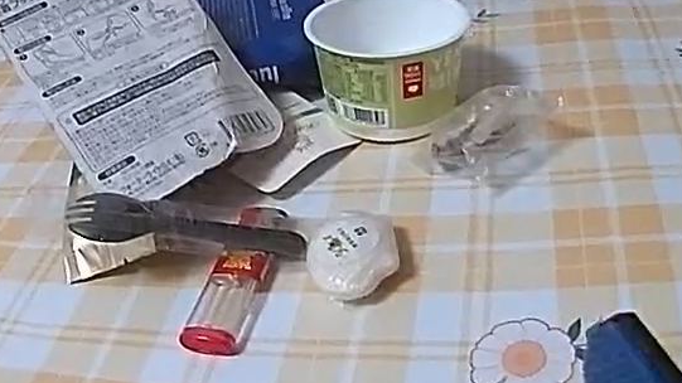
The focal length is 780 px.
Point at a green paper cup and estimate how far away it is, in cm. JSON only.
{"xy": [387, 62], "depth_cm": 36.8}
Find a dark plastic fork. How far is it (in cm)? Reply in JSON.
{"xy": [177, 219], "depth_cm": 33.6}
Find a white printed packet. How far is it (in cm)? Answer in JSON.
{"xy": [126, 72], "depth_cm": 38.8}
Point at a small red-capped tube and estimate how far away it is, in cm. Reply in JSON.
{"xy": [230, 299], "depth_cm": 31.7}
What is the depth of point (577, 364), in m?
0.25
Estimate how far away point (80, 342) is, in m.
0.32
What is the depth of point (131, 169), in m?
0.35
